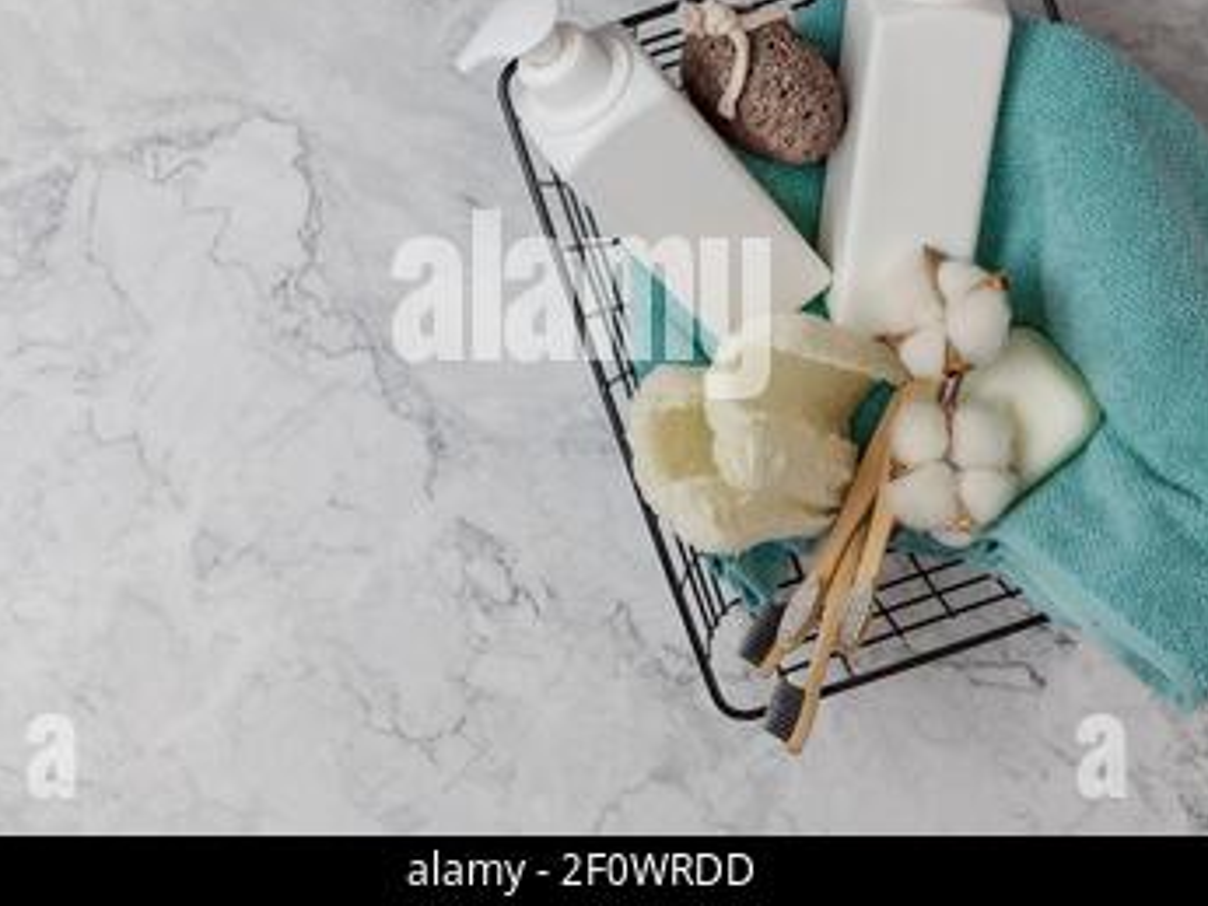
Q: Using depth, how far is the white pump bottle at (915, 96) from the surface at (1164, 309), in centimetres?
A: 13.8
Q: how far away is the bamboo toothbrush at (824, 561) from the camera in this shot
(in centimetres)
A: 120.3
Q: What is the distance between the bamboo toothbrush at (824, 561) and the twine-wrapped stone at (761, 82), measured point to point, in centimetres?
A: 20.8
Q: Quick one: depth of the twine-wrapped stone at (761, 82), in centimetres?
A: 119.4
Q: does the mint green towel at (1136, 344) exceed 66 cm in distance from the camera
Return a boolean.
A: True
Q: Is the distance from the camera to the loofah sponge at (754, 432) smaller than the distance from the camera to the surface at (19, 515)? Return a boolean.
A: True
Q: Please tell me the depth of the black wire basket as seen from the camera. (in centimetres)
A: 136.9
Q: What's the z-distance of the white pump bottle at (915, 96) from the camera, in centimetres?
A: 118.8
